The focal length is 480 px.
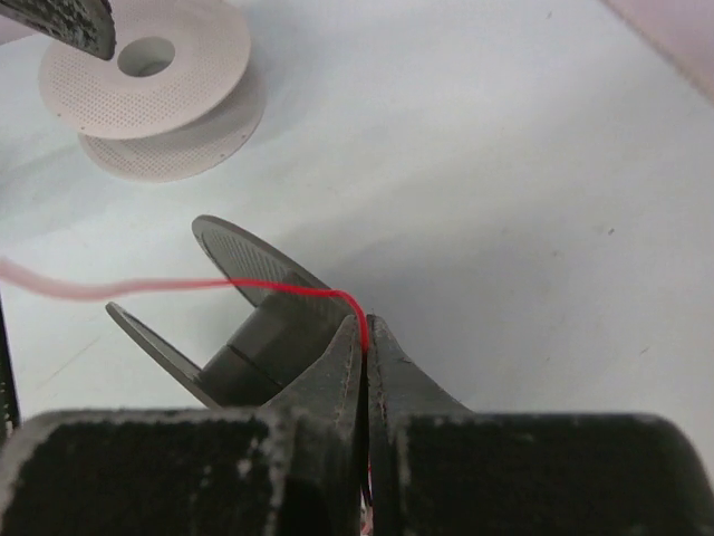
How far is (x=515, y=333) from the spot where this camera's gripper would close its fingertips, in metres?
0.274

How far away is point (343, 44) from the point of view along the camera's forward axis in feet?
1.791

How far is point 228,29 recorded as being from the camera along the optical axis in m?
0.464

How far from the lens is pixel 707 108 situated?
482 millimetres

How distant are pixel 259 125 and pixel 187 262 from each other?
0.541ft

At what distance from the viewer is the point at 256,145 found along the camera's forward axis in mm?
487

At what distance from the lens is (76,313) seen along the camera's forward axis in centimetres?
41.7

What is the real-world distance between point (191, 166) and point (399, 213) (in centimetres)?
21.2

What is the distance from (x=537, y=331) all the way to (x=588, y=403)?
0.066m

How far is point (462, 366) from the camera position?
380 mm

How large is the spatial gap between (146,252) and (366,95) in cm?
27.2

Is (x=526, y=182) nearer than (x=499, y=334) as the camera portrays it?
No

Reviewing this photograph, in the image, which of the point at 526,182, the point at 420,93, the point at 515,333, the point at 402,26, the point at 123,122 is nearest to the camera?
the point at 515,333

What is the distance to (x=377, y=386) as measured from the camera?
8.9cm

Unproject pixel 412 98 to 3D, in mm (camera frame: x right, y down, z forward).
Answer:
(58, -178, 504)

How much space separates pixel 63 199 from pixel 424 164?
0.354 m

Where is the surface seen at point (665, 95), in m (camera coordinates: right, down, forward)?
(0.323, -0.181, 0.492)

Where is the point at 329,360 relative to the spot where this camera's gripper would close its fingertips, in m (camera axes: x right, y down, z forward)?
(-0.008, 0.002, -0.046)

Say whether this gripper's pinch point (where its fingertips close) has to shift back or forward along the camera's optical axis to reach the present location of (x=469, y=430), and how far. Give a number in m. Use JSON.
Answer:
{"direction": "back", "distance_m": 0.116}

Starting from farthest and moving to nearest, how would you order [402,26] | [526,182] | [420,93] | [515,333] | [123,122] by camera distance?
[402,26] → [420,93] → [526,182] → [123,122] → [515,333]

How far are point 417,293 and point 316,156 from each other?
0.571 ft

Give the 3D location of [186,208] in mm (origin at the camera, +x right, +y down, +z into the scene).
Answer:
(-161, -57, 458)

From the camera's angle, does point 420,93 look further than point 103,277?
Yes

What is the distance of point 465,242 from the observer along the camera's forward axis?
16.83 inches

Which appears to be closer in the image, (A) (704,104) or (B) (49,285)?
(B) (49,285)

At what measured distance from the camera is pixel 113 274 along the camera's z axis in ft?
1.415

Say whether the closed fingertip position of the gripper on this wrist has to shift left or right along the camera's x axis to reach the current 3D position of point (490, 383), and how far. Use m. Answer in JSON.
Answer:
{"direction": "right", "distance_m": 0.102}
